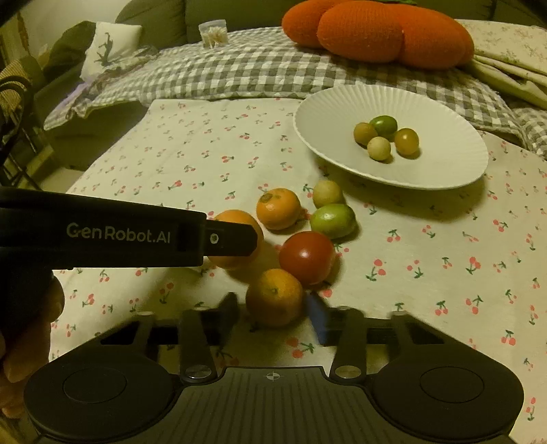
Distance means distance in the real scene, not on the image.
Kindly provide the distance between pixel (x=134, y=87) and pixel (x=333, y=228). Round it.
59 cm
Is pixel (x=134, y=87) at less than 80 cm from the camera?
Yes
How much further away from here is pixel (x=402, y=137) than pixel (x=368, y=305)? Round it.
7 cm
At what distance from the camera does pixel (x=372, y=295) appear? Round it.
16 cm
